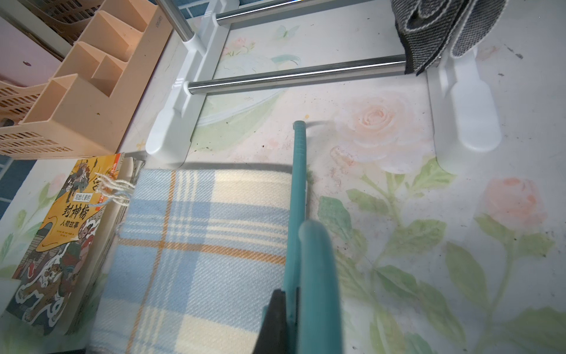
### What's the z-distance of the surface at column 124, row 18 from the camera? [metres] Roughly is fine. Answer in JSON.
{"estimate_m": 0.41}

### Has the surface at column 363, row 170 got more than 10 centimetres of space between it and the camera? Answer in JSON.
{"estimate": true}

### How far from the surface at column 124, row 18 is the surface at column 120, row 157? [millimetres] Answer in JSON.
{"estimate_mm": 309}

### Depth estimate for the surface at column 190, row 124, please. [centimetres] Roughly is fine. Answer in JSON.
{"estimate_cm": 32}

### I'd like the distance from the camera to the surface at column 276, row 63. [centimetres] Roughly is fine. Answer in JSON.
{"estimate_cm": 34}

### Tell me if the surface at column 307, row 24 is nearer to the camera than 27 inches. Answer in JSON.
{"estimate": true}

